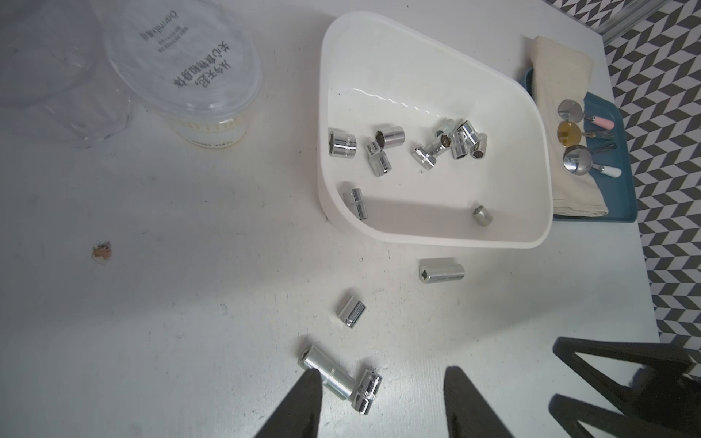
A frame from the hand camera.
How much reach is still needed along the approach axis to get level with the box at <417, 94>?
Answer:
24.2 cm
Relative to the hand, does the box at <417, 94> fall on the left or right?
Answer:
Right
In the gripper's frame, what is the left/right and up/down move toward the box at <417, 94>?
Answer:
5.6 cm to the right, 9.2 cm up
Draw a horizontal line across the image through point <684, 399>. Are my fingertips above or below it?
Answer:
Above
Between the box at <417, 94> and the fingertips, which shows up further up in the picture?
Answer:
The box at <417, 94>
